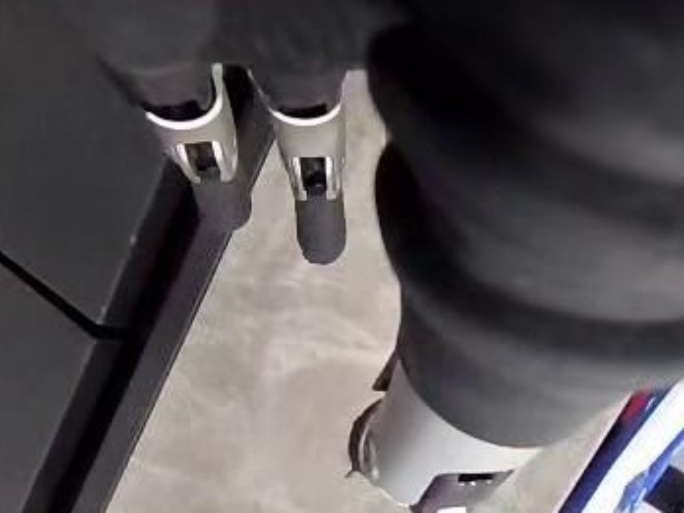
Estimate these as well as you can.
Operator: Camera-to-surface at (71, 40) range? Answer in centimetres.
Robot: I'd say 26.0 centimetres.
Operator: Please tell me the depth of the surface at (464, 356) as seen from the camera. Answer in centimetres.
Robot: About 7.5 centimetres.
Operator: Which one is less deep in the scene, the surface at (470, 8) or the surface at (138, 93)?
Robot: Looks like the surface at (470, 8).
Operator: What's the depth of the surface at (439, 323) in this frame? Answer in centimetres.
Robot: The depth is 7.5 centimetres.
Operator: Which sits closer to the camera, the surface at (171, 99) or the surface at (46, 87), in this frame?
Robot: The surface at (171, 99) is closer.
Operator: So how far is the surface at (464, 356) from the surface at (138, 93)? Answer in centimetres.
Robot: It's about 8.7 centimetres.
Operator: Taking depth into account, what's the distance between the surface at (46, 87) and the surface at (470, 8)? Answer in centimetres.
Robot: About 25.1 centimetres.
